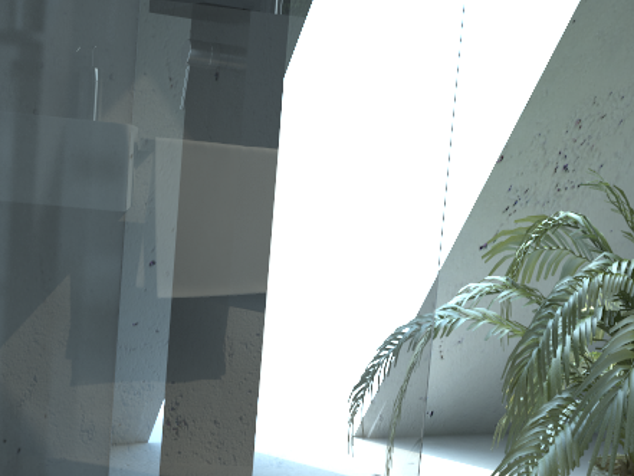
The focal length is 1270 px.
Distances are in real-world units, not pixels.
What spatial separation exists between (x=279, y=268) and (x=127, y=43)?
0.96ft

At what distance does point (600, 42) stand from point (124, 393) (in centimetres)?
243

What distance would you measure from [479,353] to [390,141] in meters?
2.65

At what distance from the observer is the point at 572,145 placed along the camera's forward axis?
341 centimetres

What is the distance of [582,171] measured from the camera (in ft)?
11.5

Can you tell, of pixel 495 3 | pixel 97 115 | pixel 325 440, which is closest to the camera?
pixel 97 115

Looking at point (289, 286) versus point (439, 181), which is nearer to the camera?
point (289, 286)

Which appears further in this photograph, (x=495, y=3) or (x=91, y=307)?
(x=495, y=3)

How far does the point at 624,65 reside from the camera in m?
3.26

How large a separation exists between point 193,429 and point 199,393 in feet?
0.10

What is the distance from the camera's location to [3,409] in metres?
0.88

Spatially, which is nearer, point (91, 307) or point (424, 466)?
point (91, 307)

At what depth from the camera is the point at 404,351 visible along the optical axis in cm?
143

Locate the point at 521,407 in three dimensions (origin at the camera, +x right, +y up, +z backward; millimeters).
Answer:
(394, -328, -2431)

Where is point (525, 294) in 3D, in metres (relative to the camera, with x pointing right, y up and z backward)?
(0.43, -0.12, -2.61)

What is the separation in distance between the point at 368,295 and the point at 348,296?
0.04m

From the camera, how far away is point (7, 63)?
2.82 ft

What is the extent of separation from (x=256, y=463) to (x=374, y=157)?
341 mm

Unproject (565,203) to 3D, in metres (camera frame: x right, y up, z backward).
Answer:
(0.70, 0.10, -3.56)

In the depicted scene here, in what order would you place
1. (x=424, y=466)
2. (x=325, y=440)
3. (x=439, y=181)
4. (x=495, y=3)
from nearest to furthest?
(x=325, y=440), (x=439, y=181), (x=495, y=3), (x=424, y=466)

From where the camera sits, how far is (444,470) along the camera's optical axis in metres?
3.64

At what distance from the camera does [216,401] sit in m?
1.11

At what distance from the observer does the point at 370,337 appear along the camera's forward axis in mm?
1348
